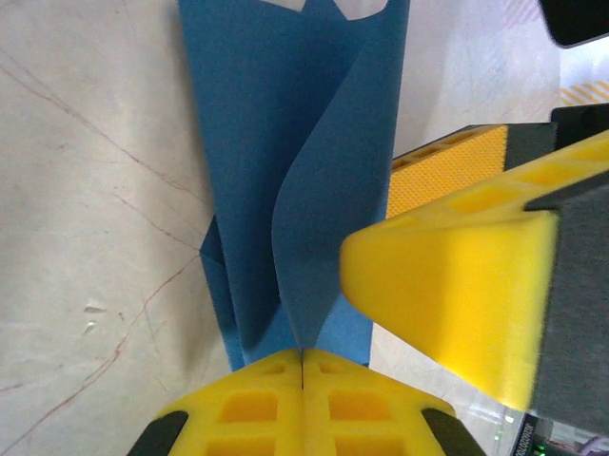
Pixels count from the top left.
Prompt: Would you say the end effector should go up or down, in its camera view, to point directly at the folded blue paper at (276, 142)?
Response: up

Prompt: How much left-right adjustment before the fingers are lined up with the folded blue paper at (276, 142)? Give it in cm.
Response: 0.6 to the left

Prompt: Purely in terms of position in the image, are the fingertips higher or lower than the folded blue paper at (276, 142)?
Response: lower

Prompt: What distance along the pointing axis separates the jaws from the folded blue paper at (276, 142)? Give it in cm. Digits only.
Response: 2.5

